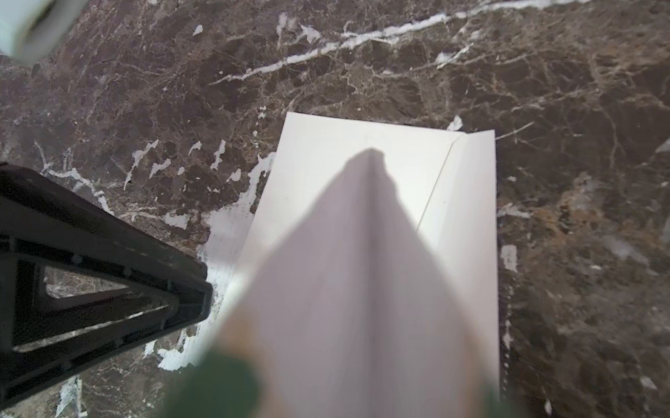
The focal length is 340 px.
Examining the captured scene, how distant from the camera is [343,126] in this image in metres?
0.201

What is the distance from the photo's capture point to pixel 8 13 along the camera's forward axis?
10.7cm

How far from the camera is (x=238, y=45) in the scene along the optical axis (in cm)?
26.9

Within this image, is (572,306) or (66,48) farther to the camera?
(66,48)

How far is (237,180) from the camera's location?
0.753 feet

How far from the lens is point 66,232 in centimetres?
11.8

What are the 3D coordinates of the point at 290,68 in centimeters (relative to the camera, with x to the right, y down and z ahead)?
(-2.7, -8.5, 23.8)

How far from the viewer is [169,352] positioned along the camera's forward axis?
0.702 ft

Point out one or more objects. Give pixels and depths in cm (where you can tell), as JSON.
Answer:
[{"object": "envelope", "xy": [341, 150], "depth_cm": 19.7}, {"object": "letter", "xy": [371, 332]}]

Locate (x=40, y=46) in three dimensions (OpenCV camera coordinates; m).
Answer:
(-0.094, -0.048, 0.127)

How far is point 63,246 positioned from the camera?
0.116 meters

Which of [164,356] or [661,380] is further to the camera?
[164,356]

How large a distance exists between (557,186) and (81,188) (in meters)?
0.346

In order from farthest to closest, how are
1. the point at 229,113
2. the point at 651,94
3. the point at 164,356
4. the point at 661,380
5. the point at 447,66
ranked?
the point at 229,113 > the point at 164,356 > the point at 447,66 > the point at 651,94 > the point at 661,380

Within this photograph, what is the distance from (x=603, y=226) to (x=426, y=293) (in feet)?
0.251

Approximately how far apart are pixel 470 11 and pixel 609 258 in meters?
0.138

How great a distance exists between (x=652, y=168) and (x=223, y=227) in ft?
0.721

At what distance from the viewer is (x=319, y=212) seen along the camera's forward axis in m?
0.192
